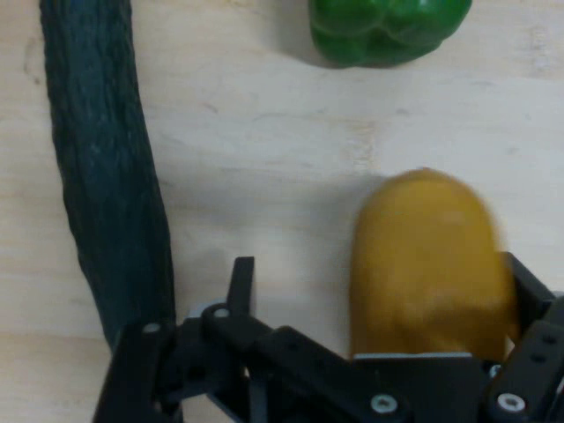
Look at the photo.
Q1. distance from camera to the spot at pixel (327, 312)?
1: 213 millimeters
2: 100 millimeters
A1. 1

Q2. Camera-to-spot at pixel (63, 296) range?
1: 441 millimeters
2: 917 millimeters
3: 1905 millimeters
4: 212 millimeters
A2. 4

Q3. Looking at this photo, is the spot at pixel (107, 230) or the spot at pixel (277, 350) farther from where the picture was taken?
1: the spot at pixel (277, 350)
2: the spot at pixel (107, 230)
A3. 2

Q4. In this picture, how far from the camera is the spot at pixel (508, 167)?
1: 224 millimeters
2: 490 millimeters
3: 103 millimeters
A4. 1

